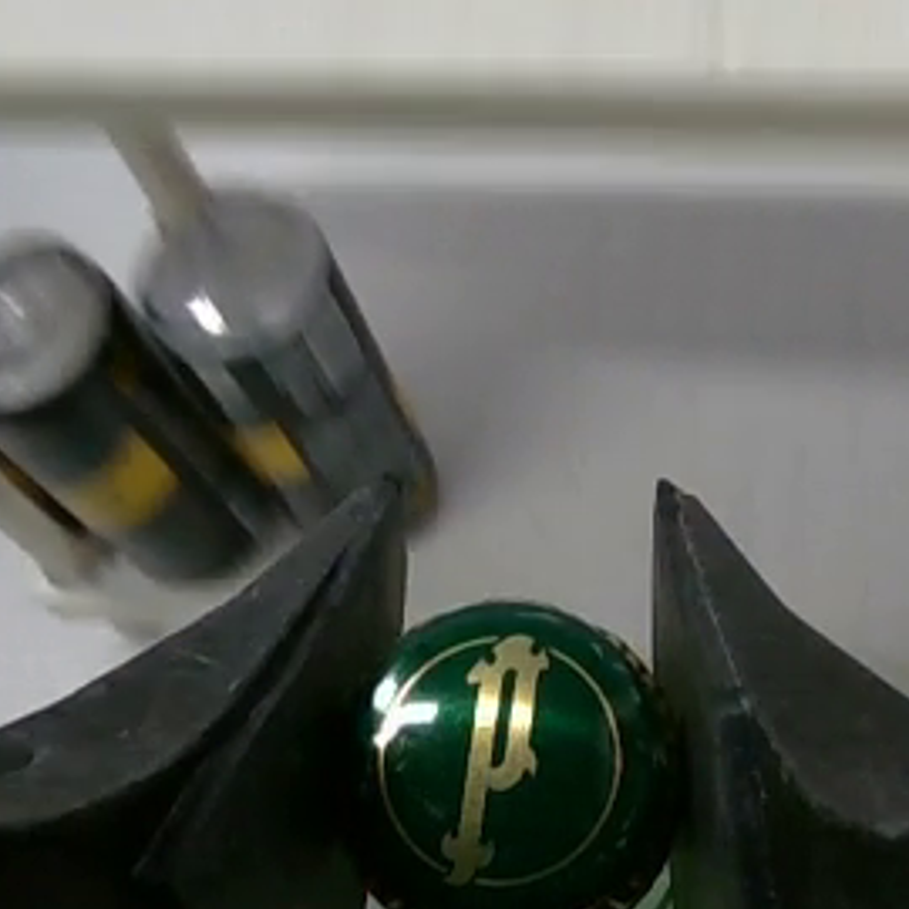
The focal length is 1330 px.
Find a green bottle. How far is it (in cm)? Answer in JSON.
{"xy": [520, 809], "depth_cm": 10.4}
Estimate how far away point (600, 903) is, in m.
0.108
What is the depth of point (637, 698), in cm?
11.1
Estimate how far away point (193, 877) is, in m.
0.072
